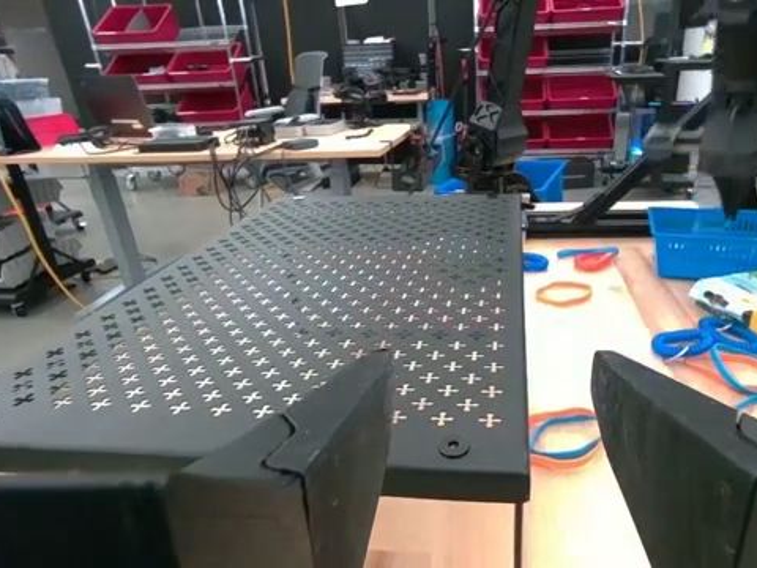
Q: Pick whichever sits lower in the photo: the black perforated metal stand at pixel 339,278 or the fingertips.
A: The fingertips.
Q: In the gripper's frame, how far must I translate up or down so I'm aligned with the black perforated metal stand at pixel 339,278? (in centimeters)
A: Down by 3.5 cm.
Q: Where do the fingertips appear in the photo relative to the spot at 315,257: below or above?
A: Below.
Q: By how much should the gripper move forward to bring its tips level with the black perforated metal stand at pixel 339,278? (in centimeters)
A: 16.7 cm.
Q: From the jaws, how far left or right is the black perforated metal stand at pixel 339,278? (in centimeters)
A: Left by 7.1 cm.
